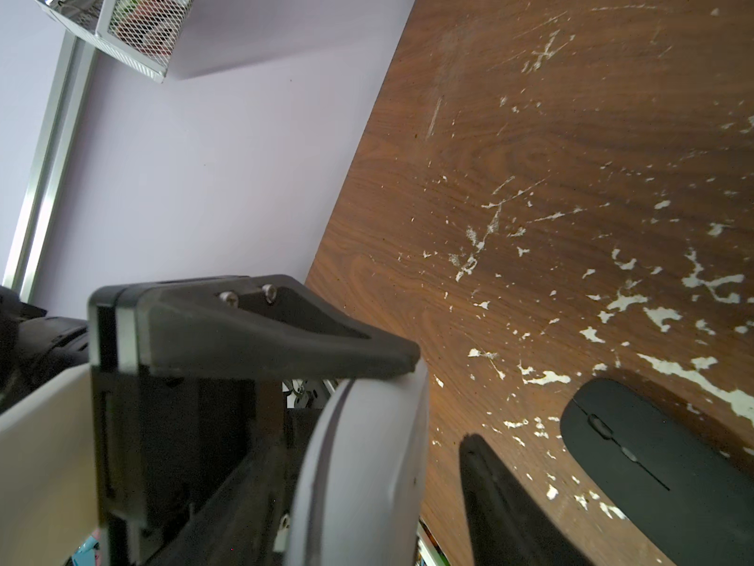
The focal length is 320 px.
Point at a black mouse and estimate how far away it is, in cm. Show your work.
Pixel: (696, 505)
Endpoints: (650, 540), (716, 452)
Size in the image = √((716 − 650)² + (540 − 452)²) = 110 px
Real size ≈ 5.4 cm
Depth = focal length × real size ÷ size in the image = 320 × 5.4 ÷ 110 = 15.7 cm
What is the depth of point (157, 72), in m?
0.336
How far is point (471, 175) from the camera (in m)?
0.345
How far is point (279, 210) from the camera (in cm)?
57.7
